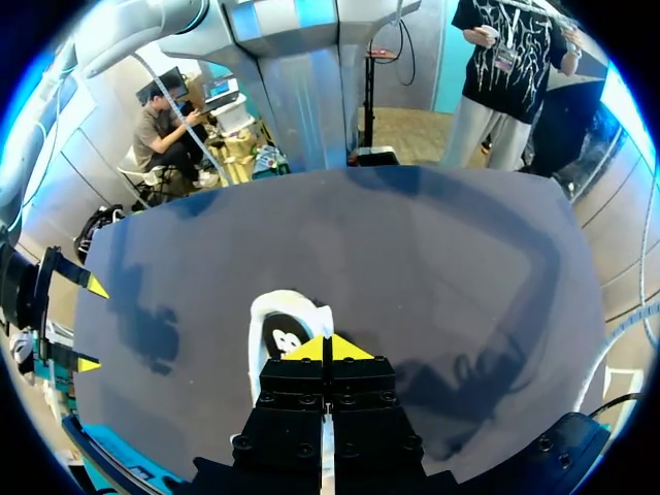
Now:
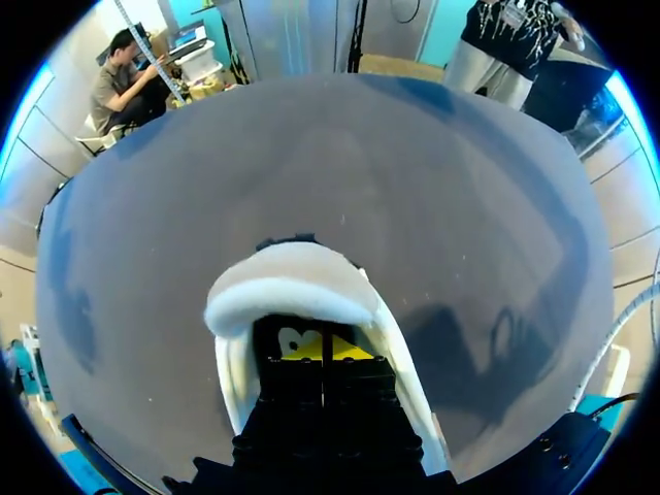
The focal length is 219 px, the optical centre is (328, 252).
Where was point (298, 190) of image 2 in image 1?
[300, 264]
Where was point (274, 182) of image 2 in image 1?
[287, 258]
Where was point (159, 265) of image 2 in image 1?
[214, 299]
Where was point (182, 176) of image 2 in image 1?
[230, 245]
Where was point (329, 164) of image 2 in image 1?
[319, 248]
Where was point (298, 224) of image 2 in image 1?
[299, 284]
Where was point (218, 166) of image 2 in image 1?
[254, 243]
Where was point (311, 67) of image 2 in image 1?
[325, 144]
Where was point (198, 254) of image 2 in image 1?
[241, 295]
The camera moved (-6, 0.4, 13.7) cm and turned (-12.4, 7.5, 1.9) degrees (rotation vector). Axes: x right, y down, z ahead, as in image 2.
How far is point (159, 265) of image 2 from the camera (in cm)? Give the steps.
Same point in image 1: (214, 299)
Lens distortion: too large to triangulate
Estimated depth ~ 17.0 cm
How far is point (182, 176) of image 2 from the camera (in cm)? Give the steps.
Same point in image 1: (230, 245)
Lens distortion: too large to triangulate
Estimated depth ~ 19.3 cm
